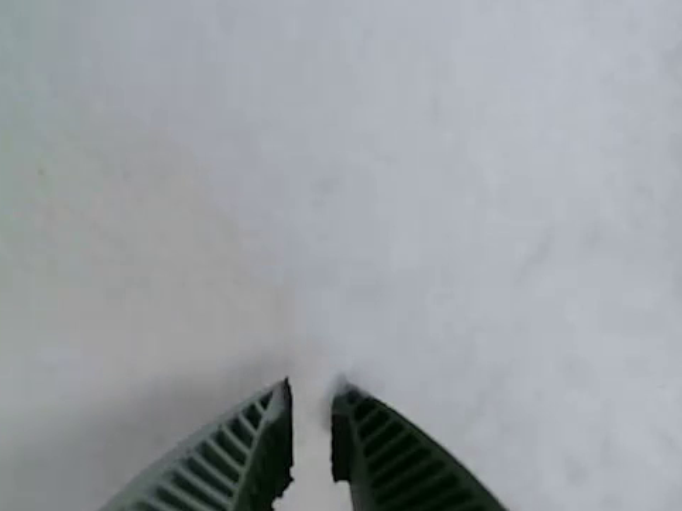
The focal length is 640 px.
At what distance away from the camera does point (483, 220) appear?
14.7 cm

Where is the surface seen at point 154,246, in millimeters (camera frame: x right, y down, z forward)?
(-42, -2, 144)

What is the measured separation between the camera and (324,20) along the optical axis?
14.2 centimetres

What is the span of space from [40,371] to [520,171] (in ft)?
0.390

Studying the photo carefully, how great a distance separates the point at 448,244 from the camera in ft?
0.483

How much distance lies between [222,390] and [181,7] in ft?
0.280

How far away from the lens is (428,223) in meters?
0.147

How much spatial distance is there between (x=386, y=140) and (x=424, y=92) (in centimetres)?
1.3

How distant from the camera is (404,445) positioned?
0.110 m

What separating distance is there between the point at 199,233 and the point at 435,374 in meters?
0.064

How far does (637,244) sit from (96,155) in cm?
12.4

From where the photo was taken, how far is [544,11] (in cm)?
14.4

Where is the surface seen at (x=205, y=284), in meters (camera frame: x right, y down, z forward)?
(-0.031, 0.007, 0.145)

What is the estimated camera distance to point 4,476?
0.480 feet

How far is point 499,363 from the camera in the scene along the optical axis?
0.150 metres

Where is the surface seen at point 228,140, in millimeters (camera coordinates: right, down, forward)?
(-25, -26, 143)

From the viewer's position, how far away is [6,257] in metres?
0.142

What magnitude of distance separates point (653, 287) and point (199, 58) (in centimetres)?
11.5
